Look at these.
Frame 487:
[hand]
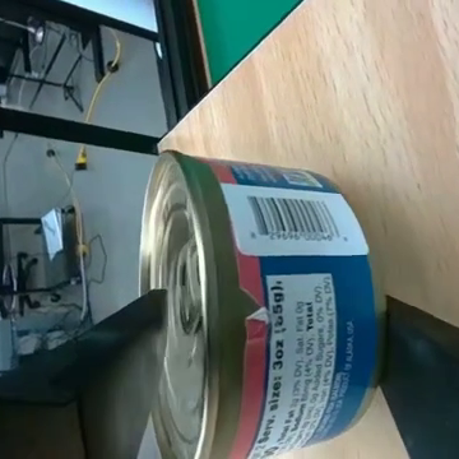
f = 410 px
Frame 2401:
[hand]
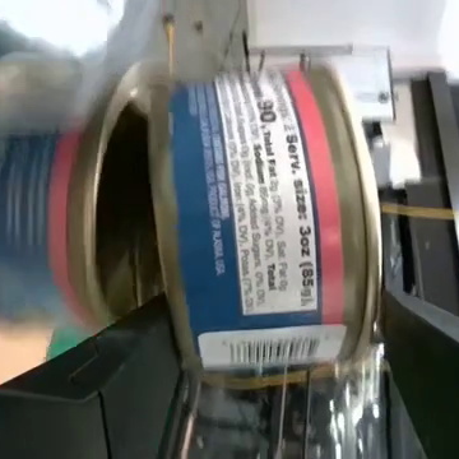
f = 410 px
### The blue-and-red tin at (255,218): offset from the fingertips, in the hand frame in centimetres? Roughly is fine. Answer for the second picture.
1 centimeter left / 3 centimeters up / 1 centimeter back

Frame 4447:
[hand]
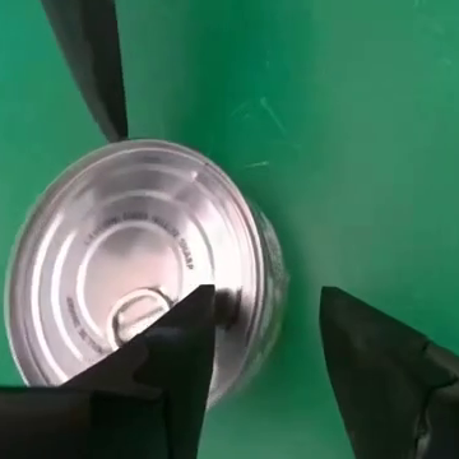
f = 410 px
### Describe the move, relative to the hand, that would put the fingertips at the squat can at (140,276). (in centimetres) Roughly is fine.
4 centimeters left / 0 centimeters up / 1 centimeter forward

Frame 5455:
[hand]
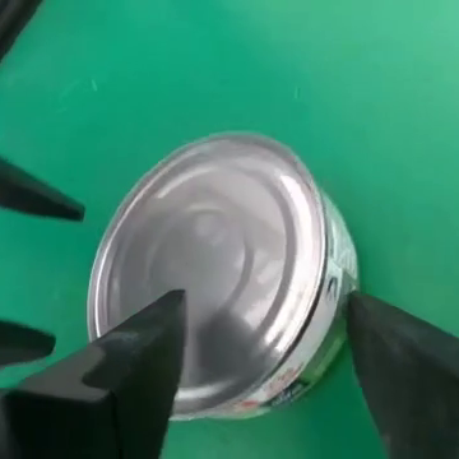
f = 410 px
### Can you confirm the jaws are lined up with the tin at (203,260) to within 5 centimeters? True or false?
true

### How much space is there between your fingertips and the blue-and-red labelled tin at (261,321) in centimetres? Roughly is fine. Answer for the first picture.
3 centimeters

